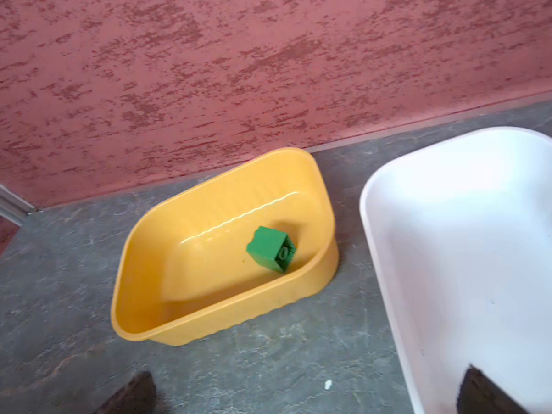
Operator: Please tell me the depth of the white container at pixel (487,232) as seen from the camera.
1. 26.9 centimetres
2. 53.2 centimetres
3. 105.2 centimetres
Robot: 1
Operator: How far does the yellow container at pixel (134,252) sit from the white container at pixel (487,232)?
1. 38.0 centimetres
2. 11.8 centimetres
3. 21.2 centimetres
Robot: 1
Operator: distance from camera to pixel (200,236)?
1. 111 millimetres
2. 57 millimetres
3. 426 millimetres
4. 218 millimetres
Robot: 3
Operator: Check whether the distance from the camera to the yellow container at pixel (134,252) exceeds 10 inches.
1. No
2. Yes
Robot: 2
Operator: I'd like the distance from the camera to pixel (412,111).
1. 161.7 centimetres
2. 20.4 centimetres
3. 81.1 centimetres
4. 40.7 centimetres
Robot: 4
